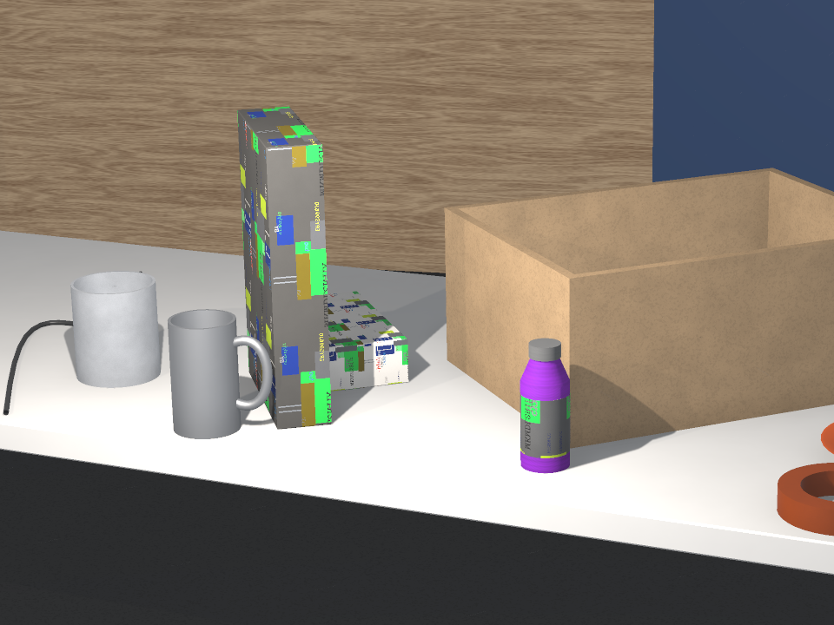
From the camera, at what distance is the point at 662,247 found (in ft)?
8.009

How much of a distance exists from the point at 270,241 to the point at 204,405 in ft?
0.571

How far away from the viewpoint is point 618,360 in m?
2.117

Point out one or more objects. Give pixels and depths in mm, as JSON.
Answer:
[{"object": "box", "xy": [363, 345], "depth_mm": 2292}, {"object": "mug", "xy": [210, 373], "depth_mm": 2148}]

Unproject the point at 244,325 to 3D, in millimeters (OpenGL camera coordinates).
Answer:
(-197, -15, -2522)

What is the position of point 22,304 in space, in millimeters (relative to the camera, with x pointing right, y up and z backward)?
(-468, 10, -2622)

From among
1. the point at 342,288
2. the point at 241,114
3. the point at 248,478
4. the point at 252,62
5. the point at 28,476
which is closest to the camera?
the point at 248,478

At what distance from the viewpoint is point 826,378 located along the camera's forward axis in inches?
87.23

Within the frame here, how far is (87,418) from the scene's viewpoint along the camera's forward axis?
7.318 ft

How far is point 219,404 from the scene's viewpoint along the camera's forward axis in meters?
2.160

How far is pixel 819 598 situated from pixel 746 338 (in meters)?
1.479

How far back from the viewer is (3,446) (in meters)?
2.232

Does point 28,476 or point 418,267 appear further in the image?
point 418,267

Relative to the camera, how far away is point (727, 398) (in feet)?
7.140

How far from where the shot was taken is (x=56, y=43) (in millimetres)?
5468

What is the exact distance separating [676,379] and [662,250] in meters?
0.324

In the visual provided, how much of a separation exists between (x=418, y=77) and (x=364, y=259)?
48.1cm

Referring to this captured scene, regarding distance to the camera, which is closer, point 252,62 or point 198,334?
point 198,334
